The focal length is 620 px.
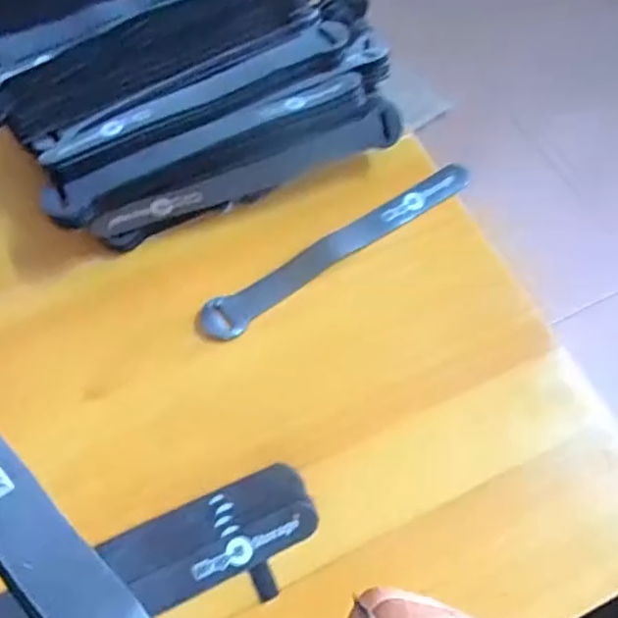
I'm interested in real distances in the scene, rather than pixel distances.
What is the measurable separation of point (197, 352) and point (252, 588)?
0.435 ft

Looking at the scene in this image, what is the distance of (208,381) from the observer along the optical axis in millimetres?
359

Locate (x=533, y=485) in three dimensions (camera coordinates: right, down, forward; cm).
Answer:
(12.0, 9.4, 32.9)

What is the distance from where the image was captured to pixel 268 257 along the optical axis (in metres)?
0.400

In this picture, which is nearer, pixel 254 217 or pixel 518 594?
pixel 518 594

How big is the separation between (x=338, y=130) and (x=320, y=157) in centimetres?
2.0

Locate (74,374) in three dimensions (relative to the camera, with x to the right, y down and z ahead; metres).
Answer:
(-0.136, 0.038, 0.357)

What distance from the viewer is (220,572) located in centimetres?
30.8

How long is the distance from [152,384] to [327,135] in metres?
0.185

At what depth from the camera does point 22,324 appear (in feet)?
1.218

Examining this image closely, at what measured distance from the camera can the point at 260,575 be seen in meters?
0.312

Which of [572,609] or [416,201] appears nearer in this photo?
[572,609]

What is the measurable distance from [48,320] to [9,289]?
3.7cm

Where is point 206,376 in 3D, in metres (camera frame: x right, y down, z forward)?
(-0.060, 0.039, 0.360)

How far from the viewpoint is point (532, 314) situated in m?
0.359

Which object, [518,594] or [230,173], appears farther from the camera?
[230,173]

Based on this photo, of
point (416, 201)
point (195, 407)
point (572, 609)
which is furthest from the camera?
point (416, 201)

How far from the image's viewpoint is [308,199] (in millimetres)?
418

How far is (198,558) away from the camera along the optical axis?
30.8cm

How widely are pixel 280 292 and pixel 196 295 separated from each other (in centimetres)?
5.3

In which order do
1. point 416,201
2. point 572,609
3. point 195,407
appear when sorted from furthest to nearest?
point 416,201, point 195,407, point 572,609

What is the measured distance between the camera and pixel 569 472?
0.331m
